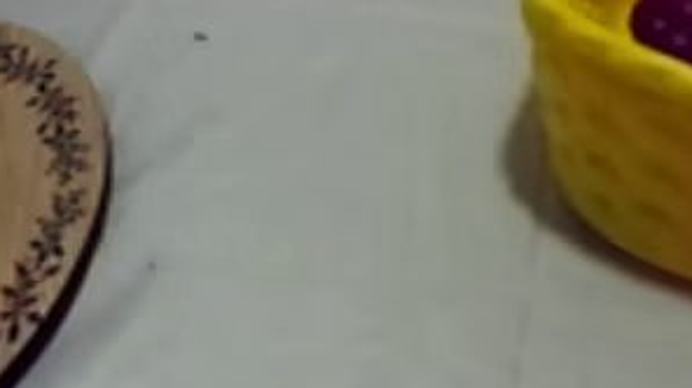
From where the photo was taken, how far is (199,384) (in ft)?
1.02

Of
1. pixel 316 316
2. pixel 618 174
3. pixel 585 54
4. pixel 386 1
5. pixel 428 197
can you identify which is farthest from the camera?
pixel 386 1

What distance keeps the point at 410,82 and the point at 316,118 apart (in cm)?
4.8

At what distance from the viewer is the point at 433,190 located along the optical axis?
14.51 inches

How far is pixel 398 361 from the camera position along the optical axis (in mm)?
313

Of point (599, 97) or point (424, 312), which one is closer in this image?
point (599, 97)

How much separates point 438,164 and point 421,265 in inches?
2.14

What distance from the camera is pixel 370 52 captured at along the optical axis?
1.421 feet

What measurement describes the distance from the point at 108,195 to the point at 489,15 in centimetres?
20.8

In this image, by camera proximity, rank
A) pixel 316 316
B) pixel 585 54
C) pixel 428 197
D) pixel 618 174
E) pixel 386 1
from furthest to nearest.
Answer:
pixel 386 1 > pixel 428 197 > pixel 316 316 > pixel 618 174 > pixel 585 54

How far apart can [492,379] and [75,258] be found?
0.534 ft

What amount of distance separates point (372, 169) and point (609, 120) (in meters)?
0.12

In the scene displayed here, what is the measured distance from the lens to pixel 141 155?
0.39 metres

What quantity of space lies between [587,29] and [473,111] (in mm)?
135

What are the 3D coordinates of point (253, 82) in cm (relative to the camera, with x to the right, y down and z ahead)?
(-4.3, -5.2, 42.2)

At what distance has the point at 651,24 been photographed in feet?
1.21

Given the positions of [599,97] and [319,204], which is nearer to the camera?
[599,97]

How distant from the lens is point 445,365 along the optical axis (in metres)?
0.31

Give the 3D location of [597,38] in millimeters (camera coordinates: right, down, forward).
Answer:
(75, -48, 265)

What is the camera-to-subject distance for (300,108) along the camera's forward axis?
1.336 ft

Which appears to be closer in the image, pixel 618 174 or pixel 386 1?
pixel 618 174

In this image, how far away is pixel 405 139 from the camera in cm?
39.0

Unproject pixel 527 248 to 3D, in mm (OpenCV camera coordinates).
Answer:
(69, 21, 344)
